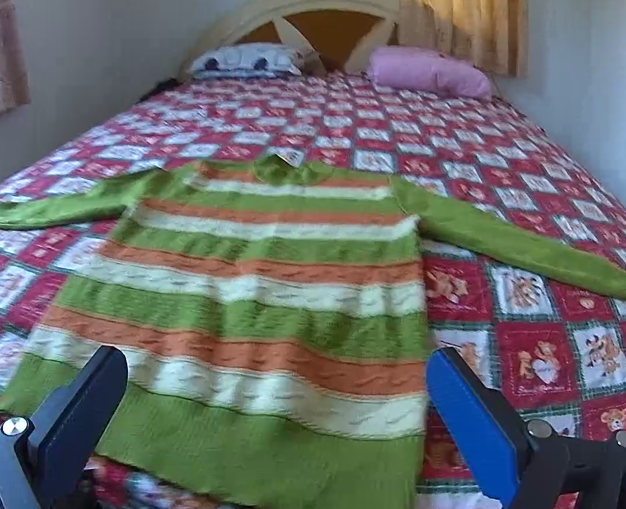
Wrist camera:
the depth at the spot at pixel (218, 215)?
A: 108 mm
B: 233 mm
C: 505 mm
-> C: 505 mm
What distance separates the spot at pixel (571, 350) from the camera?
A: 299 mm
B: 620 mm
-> A: 299 mm
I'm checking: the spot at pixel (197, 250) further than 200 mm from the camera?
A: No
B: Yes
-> B: Yes
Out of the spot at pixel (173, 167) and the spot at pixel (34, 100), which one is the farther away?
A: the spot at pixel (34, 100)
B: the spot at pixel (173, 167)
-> A: the spot at pixel (34, 100)
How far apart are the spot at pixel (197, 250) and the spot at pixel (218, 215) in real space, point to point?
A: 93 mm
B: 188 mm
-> A: 93 mm
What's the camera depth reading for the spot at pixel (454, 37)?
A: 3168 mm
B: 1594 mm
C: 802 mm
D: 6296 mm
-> B: 1594 mm
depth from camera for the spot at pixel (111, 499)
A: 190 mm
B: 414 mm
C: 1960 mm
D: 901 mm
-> A: 190 mm
